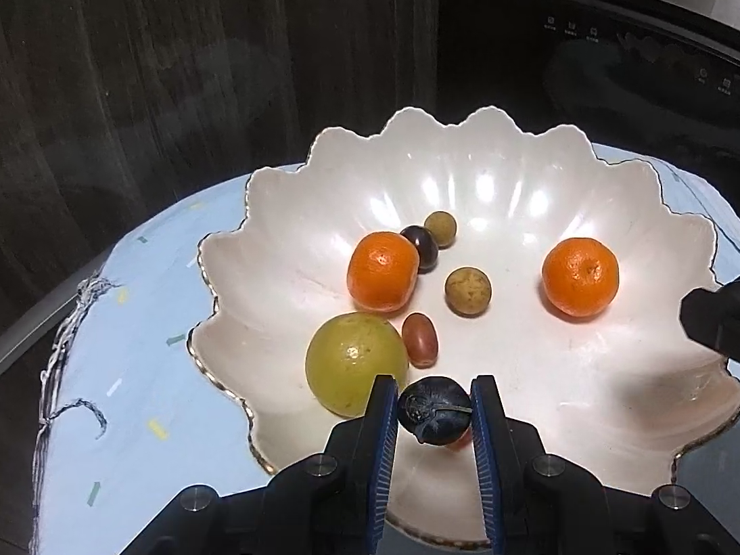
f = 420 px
**If a background remover erased everything farther away than the nearer of the blueberry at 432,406 and the green round fruit at 354,348, would the blueberry be erased?**
no

**In a depth image where larger numbers mean farther from the camera, which would have the smaller value, the blueberry or the green round fruit at 354,348?**
the blueberry

**If a hand at the photo's centre reaches for the white scalloped bowl at 616,390, does it go left or right?**
right

**Of the two sideways gaps around the light blue cloth at 173,434, is the gap to the left border the larger one?**
no

